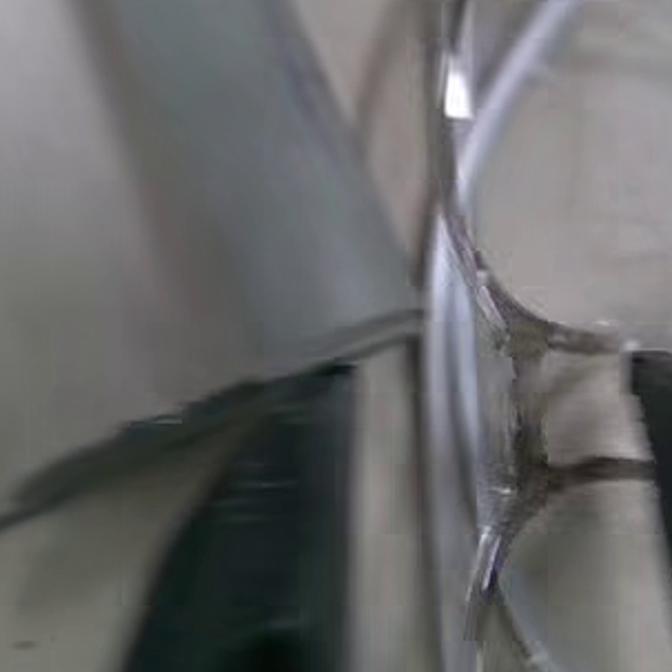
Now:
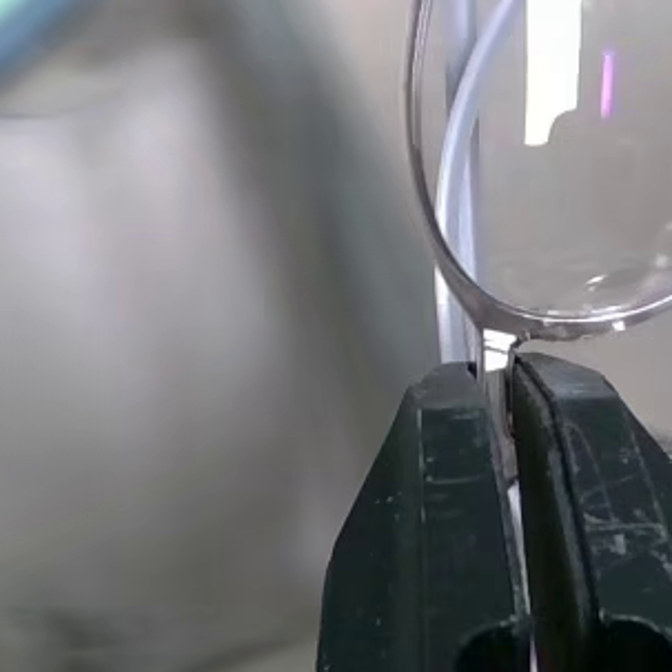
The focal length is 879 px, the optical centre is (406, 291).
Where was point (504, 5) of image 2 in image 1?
moved
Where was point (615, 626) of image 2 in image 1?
on the gripper
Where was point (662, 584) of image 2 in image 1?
on the gripper
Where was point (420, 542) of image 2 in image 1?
on the gripper
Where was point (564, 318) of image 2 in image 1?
moved
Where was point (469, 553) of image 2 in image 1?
on the gripper
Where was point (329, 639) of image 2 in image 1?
on the gripper
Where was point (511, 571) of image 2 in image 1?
on the gripper
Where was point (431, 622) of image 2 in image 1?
on the gripper
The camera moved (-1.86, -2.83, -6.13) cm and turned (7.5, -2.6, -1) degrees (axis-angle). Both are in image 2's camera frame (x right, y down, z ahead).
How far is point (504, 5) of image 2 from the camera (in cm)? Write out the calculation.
Same point in image 1: it moved, so can't triangulate
Depth ≈ 12.6 cm
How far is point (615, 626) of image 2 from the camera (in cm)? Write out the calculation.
Same point in image 1: it moves with the camera, so can't triangulate
Depth ≈ 6.1 cm
